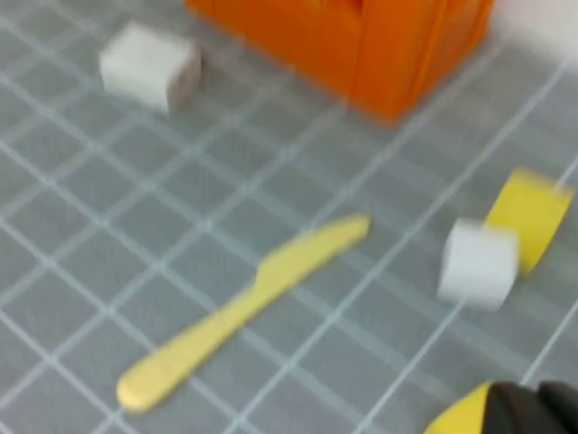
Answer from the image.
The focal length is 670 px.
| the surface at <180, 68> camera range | 45 centimeters |
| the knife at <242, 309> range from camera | 37 centimeters |
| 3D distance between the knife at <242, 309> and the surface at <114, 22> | 27 centimeters |
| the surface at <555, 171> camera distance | 45 centimeters |
